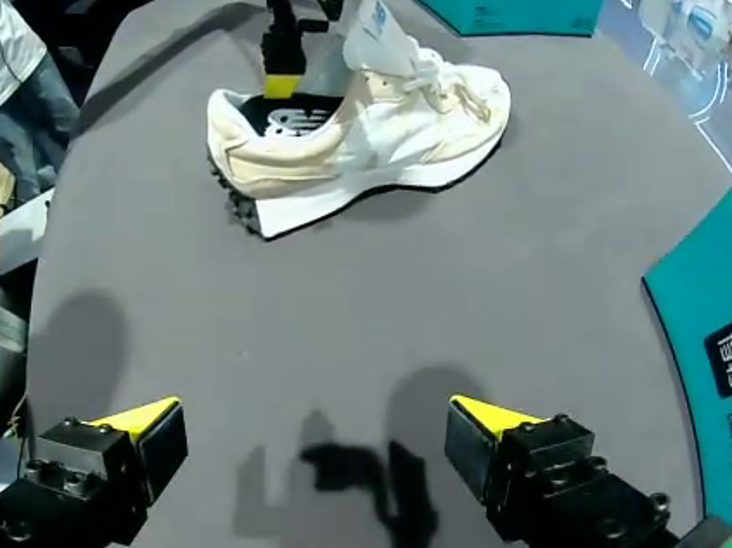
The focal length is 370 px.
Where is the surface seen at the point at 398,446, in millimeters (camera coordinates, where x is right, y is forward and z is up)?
(25, 230, -117)

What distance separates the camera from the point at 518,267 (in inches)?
11.27

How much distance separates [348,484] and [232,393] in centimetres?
10.8

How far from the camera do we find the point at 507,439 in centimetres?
8.2

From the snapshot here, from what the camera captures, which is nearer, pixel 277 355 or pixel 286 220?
pixel 277 355

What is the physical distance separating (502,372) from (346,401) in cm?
11.5

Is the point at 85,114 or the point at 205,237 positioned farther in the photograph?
the point at 85,114

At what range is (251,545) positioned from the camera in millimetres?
196

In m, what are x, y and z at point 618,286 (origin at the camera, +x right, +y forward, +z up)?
(0.231, 0.275, -0.011)

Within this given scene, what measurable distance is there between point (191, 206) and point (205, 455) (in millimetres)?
231

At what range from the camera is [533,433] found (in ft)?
0.262

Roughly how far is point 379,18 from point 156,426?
10.32 inches

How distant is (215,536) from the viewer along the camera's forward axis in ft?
0.648

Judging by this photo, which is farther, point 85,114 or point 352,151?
point 85,114

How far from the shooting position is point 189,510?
0.205 meters

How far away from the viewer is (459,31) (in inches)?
17.69

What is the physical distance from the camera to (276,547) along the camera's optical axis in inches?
7.74
